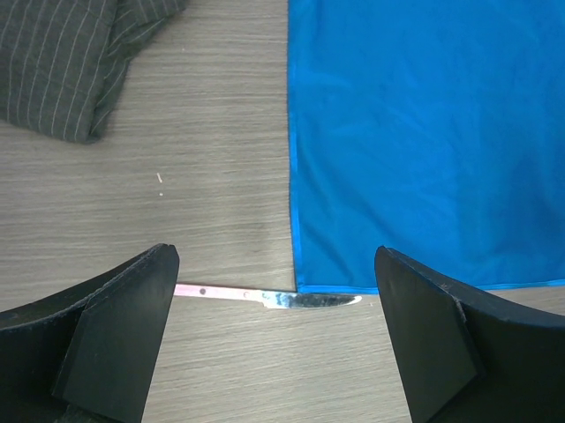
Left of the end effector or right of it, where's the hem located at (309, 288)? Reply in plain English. For the hem located at (309, 288), it's right.
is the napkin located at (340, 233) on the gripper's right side Yes
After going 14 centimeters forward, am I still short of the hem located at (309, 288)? No
